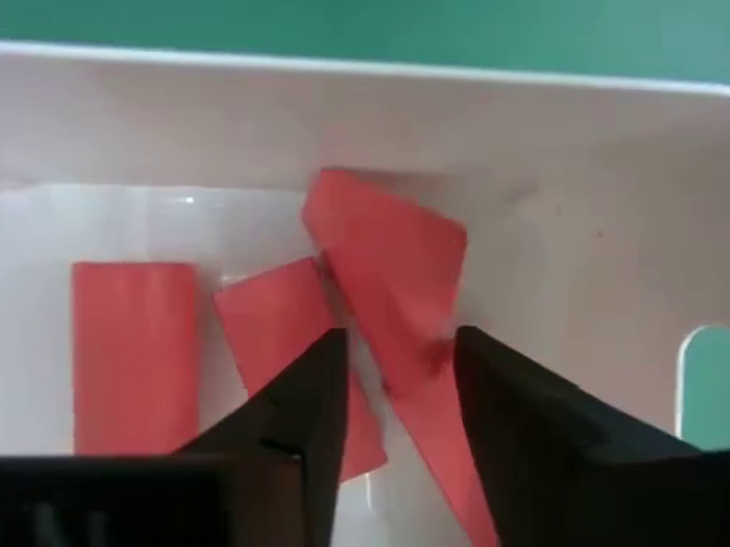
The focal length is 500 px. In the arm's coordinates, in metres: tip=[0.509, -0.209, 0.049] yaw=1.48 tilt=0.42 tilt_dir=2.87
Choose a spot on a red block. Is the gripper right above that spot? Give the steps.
Red block: pixel (393, 297)
Where the gripper would land: (401, 346)
Offset right in the image ≈ -0.002 m
Offset up in the image ≈ 0.012 m
Image right, in the arm's axes = (cos(yaw), sin(yaw)) = (cos(1.48), sin(1.48)) = (0.091, 0.996)
Image up, in the arm's axes = (-sin(yaw), cos(yaw)) = (-0.996, 0.091)
Move = offset right × image right + offset up × image up = -0.002 × (0.091, 0.996) + 0.012 × (-0.996, 0.091) = (-0.012, -0.001) m
New position = tip + move = (0.509, -0.209) + (-0.012, -0.001) = (0.497, -0.210) m
Length of the move = √((-0.012)² + (-0.001)²) = 0.012 m
Lined up (within 0.02 m)? 0.012 < 0.02, so yes
